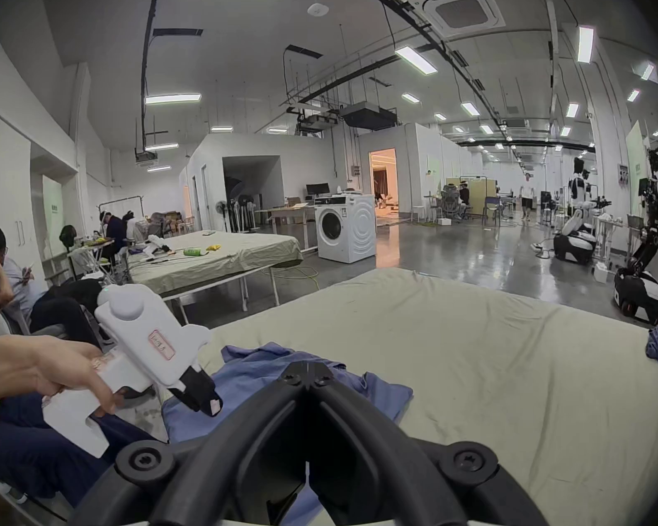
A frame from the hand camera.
- What's the camera depth reading for the surface at (487, 412), in cm? Roughly is fine. Just the number.
= 33
- From where the camera is, is the surface at (449, 242) the more distant one compared to the surface at (426, 317)? Write 1 for yes and 0 for no.
= 1
- How far does the camera sit from the surface at (249, 369), in cm? Roughly is fine. Just the number.
= 48
